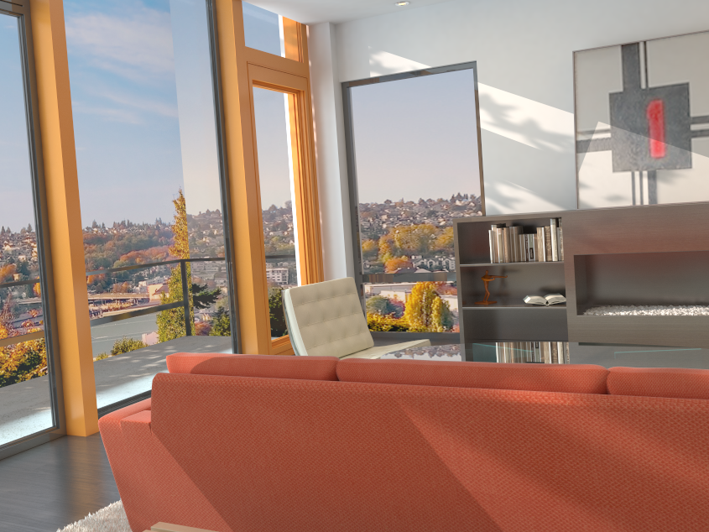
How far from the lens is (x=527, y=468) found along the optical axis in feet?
6.35

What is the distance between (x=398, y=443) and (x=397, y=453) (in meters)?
0.03

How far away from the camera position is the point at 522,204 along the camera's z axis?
6.70 meters

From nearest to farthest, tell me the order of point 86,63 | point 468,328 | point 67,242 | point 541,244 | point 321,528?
point 321,528 < point 67,242 < point 86,63 < point 541,244 < point 468,328

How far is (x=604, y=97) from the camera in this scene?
6109 mm

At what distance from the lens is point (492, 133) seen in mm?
6753

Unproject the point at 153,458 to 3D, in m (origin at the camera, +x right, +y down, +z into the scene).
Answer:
(-0.68, 0.65, 2.52)

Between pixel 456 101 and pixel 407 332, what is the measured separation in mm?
2285

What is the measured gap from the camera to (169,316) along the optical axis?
5655 millimetres

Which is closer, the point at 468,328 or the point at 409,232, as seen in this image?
the point at 468,328

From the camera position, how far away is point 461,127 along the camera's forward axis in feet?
22.8

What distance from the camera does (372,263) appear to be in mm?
7490

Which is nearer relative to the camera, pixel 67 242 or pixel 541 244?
pixel 67 242

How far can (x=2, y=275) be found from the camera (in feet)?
14.2

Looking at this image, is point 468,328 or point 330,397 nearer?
point 330,397

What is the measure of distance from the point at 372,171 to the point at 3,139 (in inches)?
149

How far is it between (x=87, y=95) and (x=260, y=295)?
2264 millimetres

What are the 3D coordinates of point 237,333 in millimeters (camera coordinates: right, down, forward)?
(-1002, 579, 6388)

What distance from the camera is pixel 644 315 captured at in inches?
225

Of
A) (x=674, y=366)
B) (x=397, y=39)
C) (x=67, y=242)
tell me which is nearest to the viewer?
(x=674, y=366)

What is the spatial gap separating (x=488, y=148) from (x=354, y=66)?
5.25 ft

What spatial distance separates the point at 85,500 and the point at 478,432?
2.36 metres

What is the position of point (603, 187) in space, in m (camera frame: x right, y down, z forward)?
(2.02, -0.64, 6.06)
